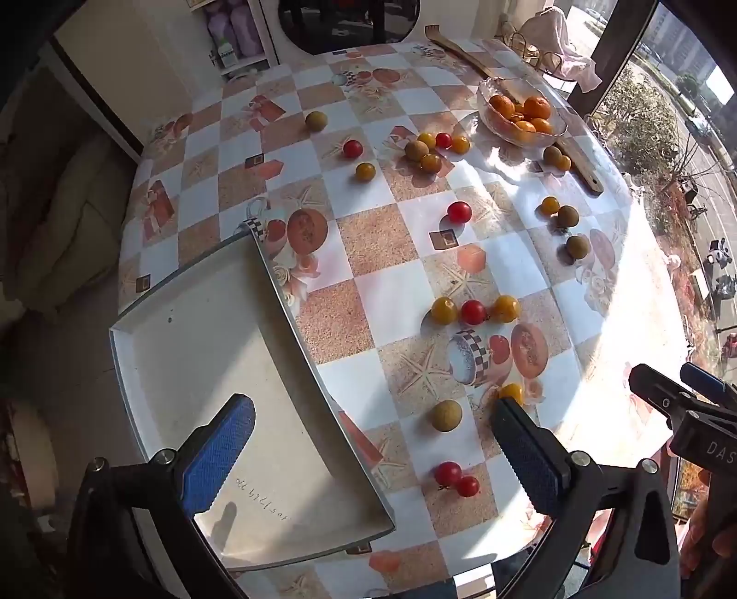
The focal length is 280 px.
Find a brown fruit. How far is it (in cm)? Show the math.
Pixel: (445, 414)
Edges: (434, 428), (458, 403)
Span in the image = √((458 − 434)² + (428 − 403)²) = 35 px
Actual span ≈ 2.8 cm
Distance from the camera = focal length × actual span / span in the image = 280 × 2.8 / 35 = 22.4 cm
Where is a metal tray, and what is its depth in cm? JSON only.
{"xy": [221, 368], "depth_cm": 24.2}
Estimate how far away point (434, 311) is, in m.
0.242
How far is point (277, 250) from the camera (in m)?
0.270
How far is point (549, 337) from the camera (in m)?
0.242
